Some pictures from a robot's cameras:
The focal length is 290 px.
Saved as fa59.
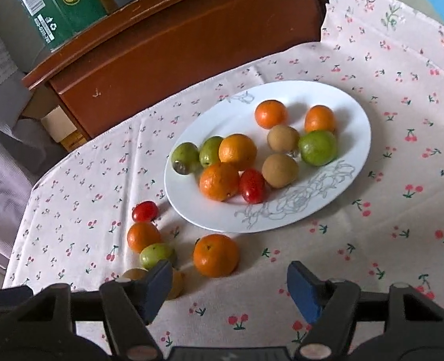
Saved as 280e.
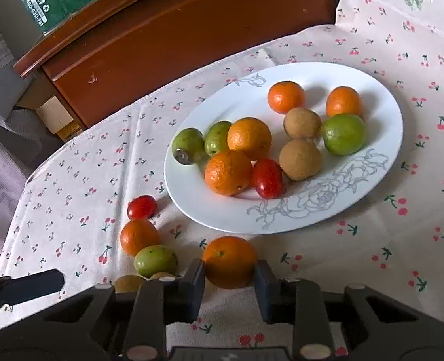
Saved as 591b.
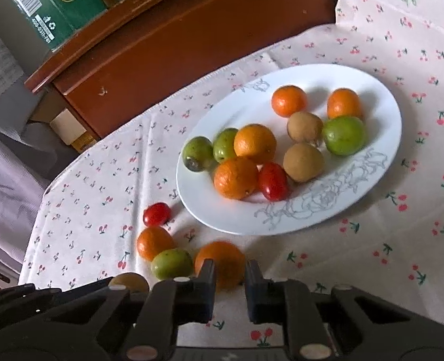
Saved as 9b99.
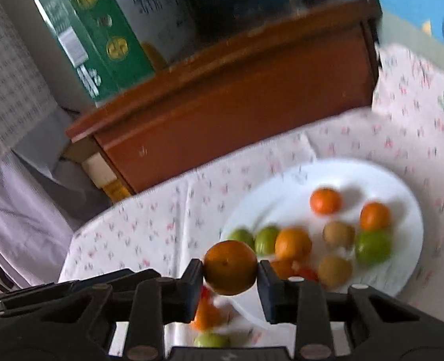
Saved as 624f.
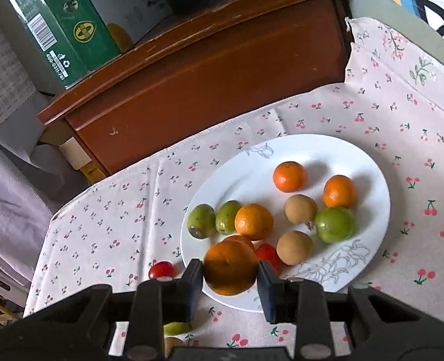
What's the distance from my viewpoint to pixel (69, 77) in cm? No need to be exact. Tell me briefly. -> Roughly 37 centimetres.
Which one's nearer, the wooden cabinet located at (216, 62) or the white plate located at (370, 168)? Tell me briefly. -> Should be the white plate.
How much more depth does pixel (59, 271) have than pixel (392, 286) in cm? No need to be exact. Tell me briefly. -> 19 centimetres.
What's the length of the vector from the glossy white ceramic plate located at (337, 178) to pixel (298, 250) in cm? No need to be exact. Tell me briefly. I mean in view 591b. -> Around 6 centimetres, point to point.
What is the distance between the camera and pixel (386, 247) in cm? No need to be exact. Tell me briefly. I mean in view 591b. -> That's 15 centimetres.
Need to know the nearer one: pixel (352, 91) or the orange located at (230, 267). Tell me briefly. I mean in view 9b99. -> Pretty sure it's the orange located at (230, 267).
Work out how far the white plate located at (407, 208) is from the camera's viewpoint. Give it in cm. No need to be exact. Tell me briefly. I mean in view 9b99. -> About 23 centimetres.
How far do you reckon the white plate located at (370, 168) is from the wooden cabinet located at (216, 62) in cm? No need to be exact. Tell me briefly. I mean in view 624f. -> Somewhere around 24 centimetres.
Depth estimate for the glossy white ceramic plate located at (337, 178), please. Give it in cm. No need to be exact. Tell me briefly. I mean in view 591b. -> Close to 19 centimetres.
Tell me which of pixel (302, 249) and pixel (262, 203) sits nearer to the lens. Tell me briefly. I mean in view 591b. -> Pixel (302, 249) is nearer.
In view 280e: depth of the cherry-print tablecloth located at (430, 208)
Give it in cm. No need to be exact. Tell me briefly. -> 15 centimetres or so.
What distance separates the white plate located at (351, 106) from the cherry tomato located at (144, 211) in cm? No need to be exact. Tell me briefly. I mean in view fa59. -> Straight line: 22 centimetres.
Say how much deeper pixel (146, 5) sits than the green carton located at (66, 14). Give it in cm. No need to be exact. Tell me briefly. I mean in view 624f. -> 15 centimetres farther.
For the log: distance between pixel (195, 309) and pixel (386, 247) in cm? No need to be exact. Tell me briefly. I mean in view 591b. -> It comes to 12 centimetres.
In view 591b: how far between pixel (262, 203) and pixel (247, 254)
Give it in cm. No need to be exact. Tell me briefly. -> Somewhere around 4 centimetres.
